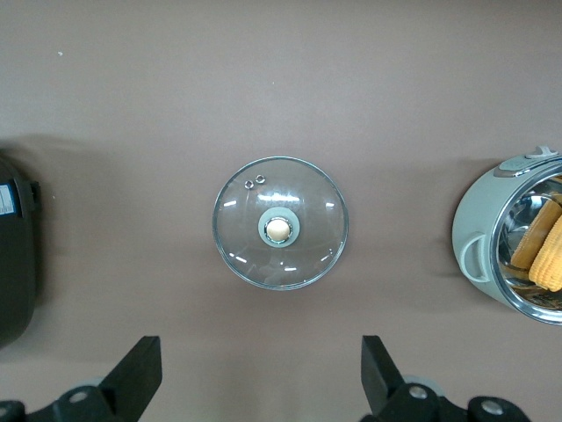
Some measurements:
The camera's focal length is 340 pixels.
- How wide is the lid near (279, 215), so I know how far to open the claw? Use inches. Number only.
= 9.4
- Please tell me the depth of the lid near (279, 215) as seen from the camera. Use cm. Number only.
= 57.1
